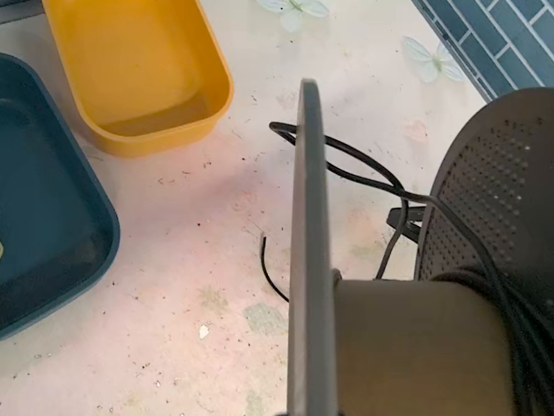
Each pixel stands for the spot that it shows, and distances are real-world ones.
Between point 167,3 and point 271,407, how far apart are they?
1.533 ft

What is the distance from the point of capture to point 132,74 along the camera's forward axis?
0.560 metres

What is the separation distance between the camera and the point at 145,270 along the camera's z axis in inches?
19.55

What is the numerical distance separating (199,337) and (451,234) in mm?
368

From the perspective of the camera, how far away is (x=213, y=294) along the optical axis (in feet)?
1.664

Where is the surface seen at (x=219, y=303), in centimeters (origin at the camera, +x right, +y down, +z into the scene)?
(-5.8, 9.1, 50.6)

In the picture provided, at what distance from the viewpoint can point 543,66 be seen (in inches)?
26.77

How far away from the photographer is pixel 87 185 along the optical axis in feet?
1.535

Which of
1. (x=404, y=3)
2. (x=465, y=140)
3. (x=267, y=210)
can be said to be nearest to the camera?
(x=465, y=140)

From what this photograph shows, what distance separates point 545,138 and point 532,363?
5.0 cm

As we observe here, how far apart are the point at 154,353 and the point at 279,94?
32.6 centimetres

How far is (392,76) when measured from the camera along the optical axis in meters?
0.675

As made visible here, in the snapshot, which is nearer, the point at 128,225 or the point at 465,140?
the point at 465,140

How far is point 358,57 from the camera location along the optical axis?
67.0cm

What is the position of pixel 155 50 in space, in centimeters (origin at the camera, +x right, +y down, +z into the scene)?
(-15.1, -18.5, 58.0)

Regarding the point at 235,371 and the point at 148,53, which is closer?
the point at 235,371

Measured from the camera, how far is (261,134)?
584mm

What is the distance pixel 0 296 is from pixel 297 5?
0.504 meters

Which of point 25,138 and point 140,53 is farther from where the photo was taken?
point 140,53

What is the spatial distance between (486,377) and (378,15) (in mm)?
695

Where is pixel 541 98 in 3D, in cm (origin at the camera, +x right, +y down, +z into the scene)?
(6.9, -2.6, 11.4)

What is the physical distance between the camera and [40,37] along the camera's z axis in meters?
0.549

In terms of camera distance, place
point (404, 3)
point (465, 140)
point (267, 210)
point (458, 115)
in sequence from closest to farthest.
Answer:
point (465, 140), point (267, 210), point (458, 115), point (404, 3)
